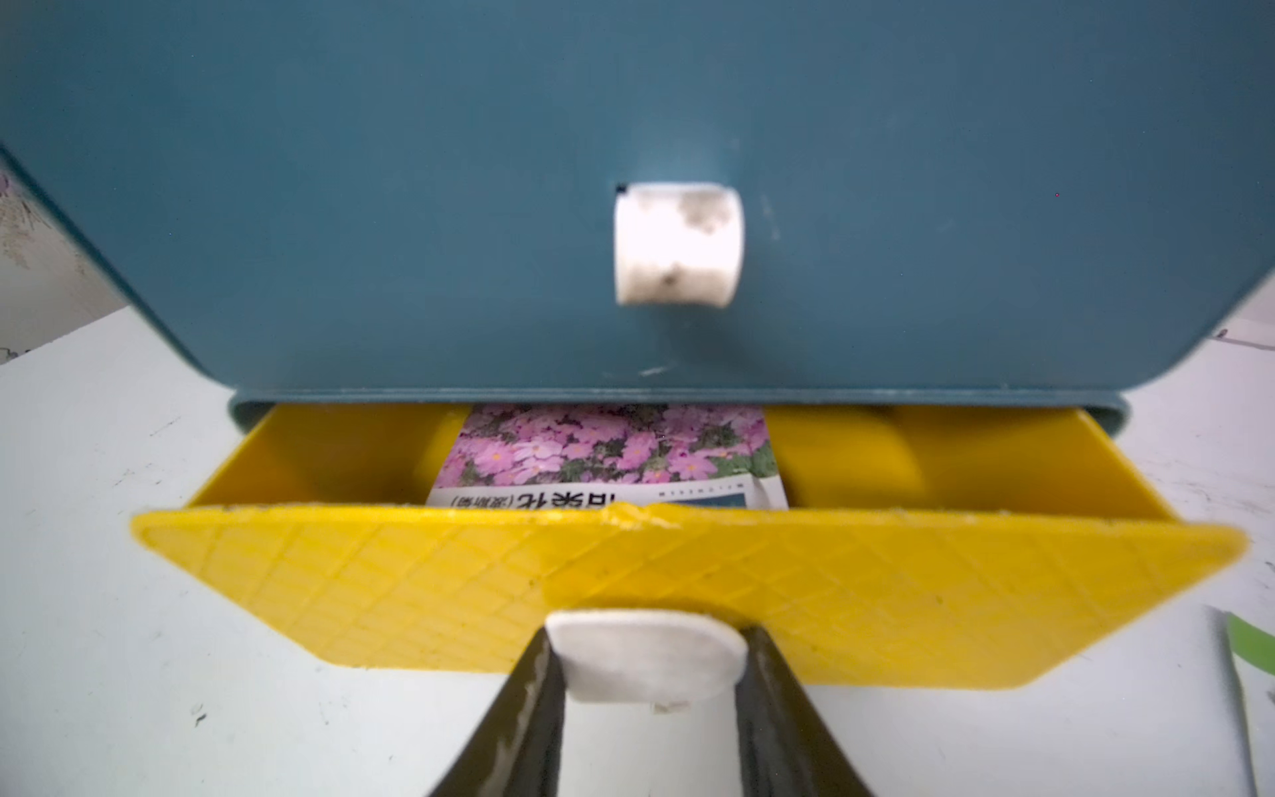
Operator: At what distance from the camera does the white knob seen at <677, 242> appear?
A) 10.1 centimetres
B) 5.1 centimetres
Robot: B
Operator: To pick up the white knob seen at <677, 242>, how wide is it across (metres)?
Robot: 0.015 metres
